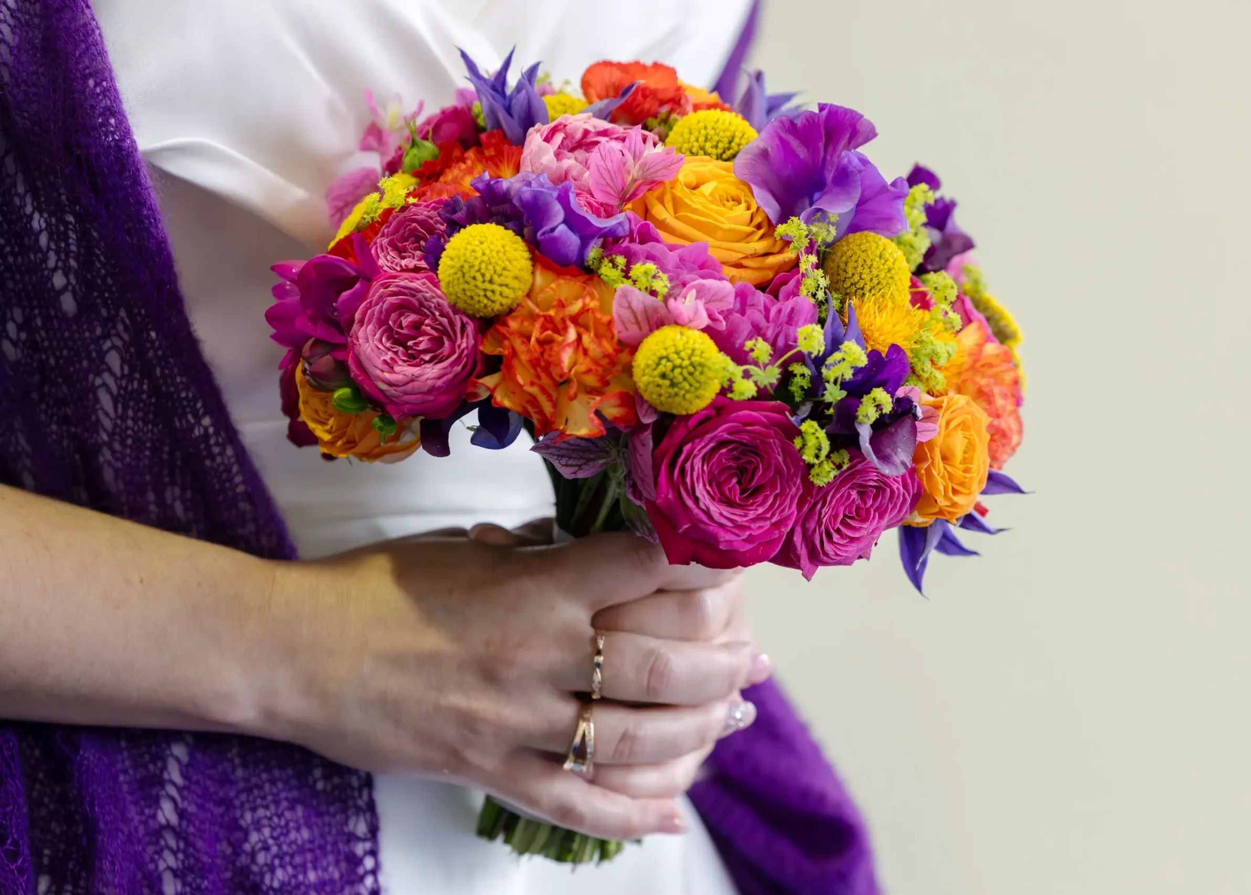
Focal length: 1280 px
- depth to the pink rose @ (727, 483): 15.5 inches.
- the bridal bouquet range from camera: 15.8 inches.
- further back: the yellow craspedia ball @ (678, 370) or the spot at (183, 391): The spot at (183, 391).
- estimated 3D distance, the pink rose @ (727, 483) to the orange carnation @ (562, 355): 2.5 inches.
- the orange carnation @ (562, 355)-the spot at (318, 57) closer to camera: The orange carnation @ (562, 355).
- camera depth of the spot at (132, 748): 20.3 inches.
- Distance (the yellow craspedia ball @ (678, 370), the bridal bouquet @ (661, 325)): 0.8 inches.
